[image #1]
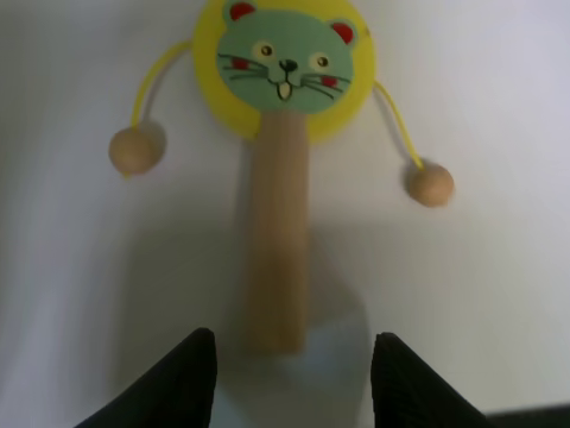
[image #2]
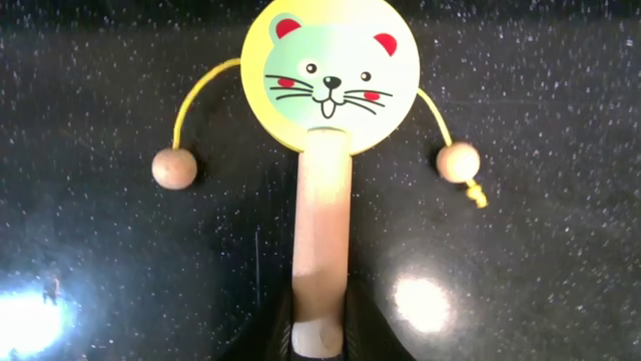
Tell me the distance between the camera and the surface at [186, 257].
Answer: The surface at [186, 257] appears at a camera distance of 9.9 centimetres.
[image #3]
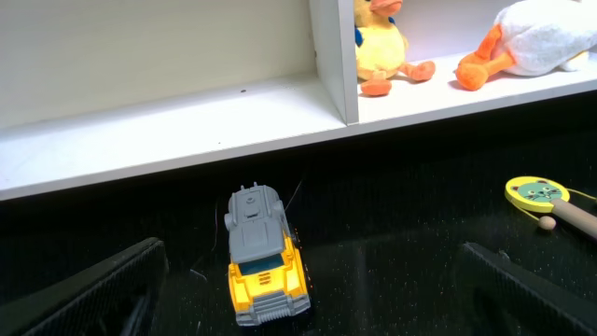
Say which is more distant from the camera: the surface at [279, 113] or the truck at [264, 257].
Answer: Ranking the surface at [279, 113] and the truck at [264, 257] by depth, the farther comes out as the surface at [279, 113].
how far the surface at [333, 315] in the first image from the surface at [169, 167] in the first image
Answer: The distance separating the surface at [333, 315] in the first image and the surface at [169, 167] in the first image is roughly 6.0 centimetres.
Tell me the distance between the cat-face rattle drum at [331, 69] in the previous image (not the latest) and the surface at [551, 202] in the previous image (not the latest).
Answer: The real-world distance between the cat-face rattle drum at [331, 69] in the previous image (not the latest) and the surface at [551, 202] in the previous image (not the latest) is approximately 8.2 centimetres.
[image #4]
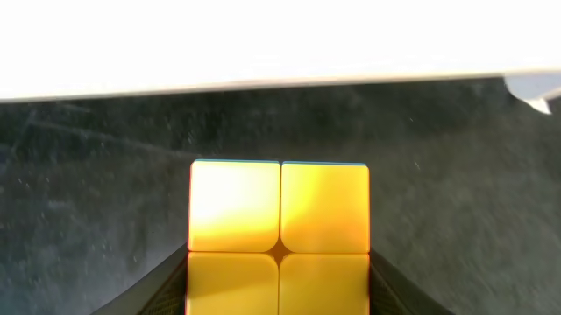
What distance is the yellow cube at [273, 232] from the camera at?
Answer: The yellow cube at [273, 232] sits 8.6 centimetres from the camera.
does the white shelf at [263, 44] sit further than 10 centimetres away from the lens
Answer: yes
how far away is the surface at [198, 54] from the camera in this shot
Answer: The depth of the surface at [198, 54] is 17.4 centimetres.
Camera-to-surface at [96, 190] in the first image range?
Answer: As far as I can tell, the surface at [96, 190] in the first image is 10.6 centimetres from the camera.
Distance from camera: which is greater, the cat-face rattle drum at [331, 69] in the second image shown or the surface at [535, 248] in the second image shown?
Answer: Of the cat-face rattle drum at [331, 69] in the second image shown and the surface at [535, 248] in the second image shown, the one sitting further away is the surface at [535, 248] in the second image shown.
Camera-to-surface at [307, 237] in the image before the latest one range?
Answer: The camera is separated from the surface at [307, 237] in the image before the latest one by 31.8 centimetres.
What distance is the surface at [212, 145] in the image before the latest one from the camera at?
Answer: The scene depth at the surface at [212, 145] in the image before the latest one is 30.9 centimetres.
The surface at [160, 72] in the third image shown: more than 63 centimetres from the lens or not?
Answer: no
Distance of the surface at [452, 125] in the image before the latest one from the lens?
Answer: The scene depth at the surface at [452, 125] in the image before the latest one is 45.0 centimetres.
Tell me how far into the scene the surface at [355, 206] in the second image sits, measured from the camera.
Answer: As far as I can tell, the surface at [355, 206] in the second image is 10.1 centimetres from the camera.
